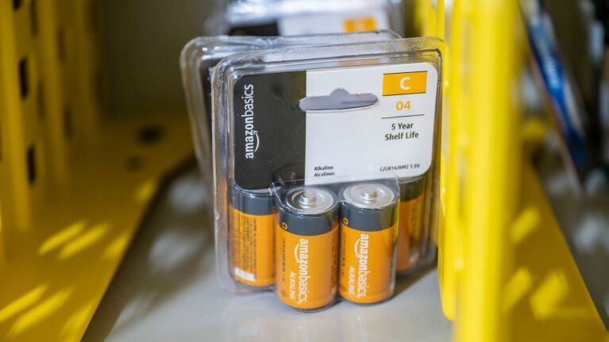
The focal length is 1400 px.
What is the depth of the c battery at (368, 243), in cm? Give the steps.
Edge pixels: (369, 182), (366, 304)
Real span ≈ 5.1 cm
Span in pixels = √((369 - 366)² + (304 - 182)²) = 122 px
Distance from the camera = focal length · real span / span in pixels = 1400 · 5.1 / 122 = 58.5 cm
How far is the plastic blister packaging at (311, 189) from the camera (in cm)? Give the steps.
Edge pixels: (311, 37), (311, 309)
Real span ≈ 11.3 cm
Span in pixels = 309 - 37 = 272 px
Distance from the camera = focal length · real span / span in pixels = 1400 · 11.3 / 272 = 58.2 cm
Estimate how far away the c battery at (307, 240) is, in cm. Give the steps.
Edge pixels: (307, 187), (307, 310)
Real span ≈ 5.1 cm
Span in pixels = 310 - 187 = 123 px
Distance from the camera = focal length · real span / span in pixels = 1400 · 5.1 / 123 = 58.0 cm
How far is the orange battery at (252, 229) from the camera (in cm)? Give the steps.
Edge pixels: (253, 189), (251, 286)
Real span ≈ 4.1 cm
Span in pixels = √((253 - 251)² + (286 - 189)²) = 97 px
Distance from the camera = focal length · real span / span in pixels = 1400 · 4.1 / 97 = 59.2 cm
